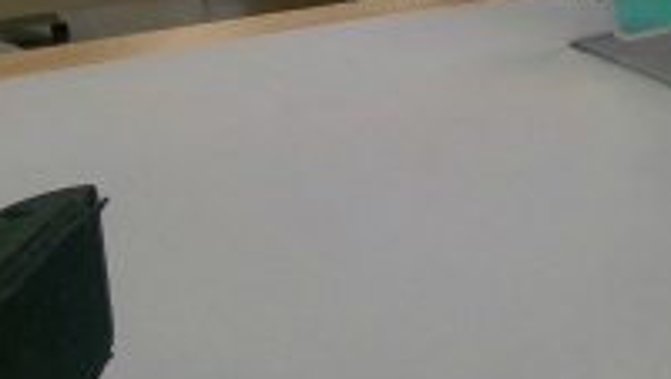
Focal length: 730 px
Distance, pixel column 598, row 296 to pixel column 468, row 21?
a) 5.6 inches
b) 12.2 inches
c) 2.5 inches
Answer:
b
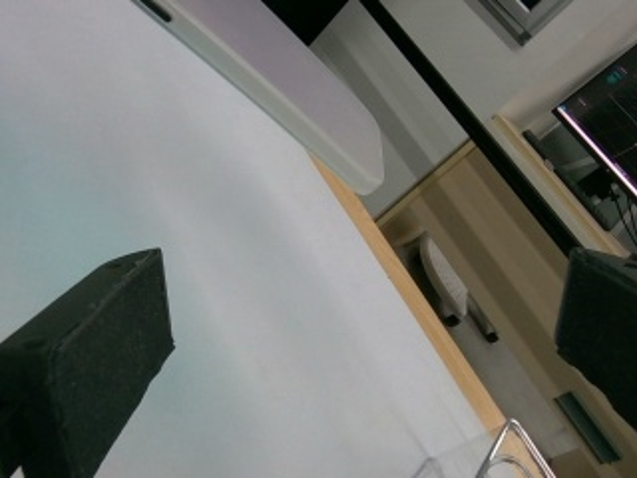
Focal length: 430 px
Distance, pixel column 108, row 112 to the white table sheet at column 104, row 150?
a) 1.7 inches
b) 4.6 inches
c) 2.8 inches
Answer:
a
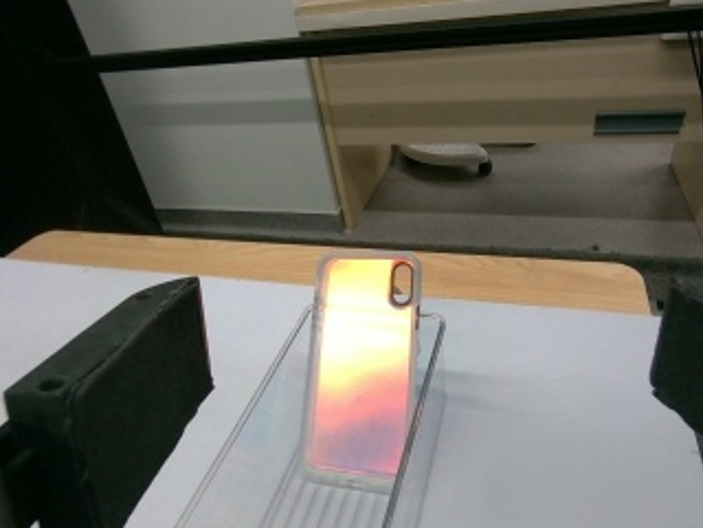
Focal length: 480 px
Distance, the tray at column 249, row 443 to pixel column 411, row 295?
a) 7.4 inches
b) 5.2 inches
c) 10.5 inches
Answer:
b
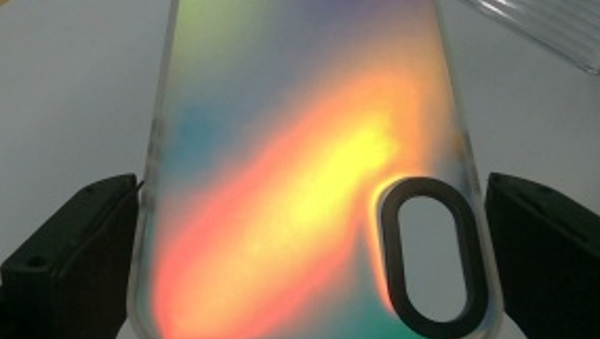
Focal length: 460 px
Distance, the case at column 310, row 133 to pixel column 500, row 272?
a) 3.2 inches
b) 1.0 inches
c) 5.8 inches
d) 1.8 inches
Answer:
d
